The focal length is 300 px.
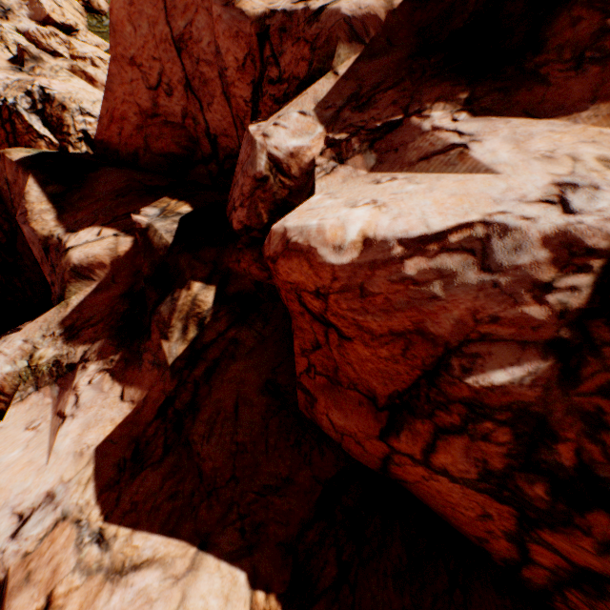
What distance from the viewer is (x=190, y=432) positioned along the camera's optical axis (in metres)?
9.50

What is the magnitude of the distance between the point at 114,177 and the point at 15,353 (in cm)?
1157

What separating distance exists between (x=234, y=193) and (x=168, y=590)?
12010 millimetres

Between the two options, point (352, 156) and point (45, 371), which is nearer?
point (352, 156)

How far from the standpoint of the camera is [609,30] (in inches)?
305

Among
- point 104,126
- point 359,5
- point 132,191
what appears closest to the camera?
point 359,5

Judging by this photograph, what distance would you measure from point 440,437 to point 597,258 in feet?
14.4

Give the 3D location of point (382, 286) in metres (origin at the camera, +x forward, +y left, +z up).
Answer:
(6.10, -1.55, 0.37)

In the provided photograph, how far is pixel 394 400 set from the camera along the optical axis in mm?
7285

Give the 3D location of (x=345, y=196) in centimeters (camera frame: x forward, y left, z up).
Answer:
(857, -114, 304)

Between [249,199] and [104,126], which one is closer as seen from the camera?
[249,199]

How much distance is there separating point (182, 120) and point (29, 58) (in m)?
20.0

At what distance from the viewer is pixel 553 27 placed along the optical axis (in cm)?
851

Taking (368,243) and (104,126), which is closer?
(368,243)

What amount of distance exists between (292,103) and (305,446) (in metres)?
12.0

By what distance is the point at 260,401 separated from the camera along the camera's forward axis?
32.3 ft

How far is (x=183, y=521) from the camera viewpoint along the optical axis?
7879mm

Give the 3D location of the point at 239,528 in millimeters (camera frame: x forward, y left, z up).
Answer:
(7738, 1656, -5671)

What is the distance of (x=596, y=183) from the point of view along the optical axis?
20.3 ft

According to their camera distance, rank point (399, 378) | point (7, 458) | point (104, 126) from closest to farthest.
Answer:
point (399, 378)
point (7, 458)
point (104, 126)

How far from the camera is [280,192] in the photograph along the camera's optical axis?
10734 mm

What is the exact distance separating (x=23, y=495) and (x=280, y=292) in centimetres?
1006

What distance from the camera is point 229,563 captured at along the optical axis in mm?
7184
